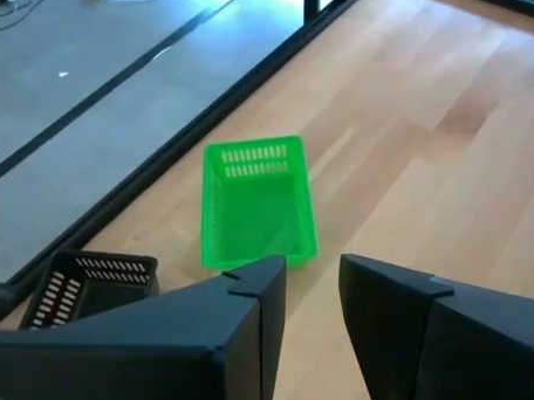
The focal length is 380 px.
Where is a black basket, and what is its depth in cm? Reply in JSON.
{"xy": [94, 282], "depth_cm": 40.3}
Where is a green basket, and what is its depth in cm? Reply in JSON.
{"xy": [258, 213], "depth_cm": 44.1}
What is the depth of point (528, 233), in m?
0.410
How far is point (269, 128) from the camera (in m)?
0.514
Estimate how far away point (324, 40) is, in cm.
60.0
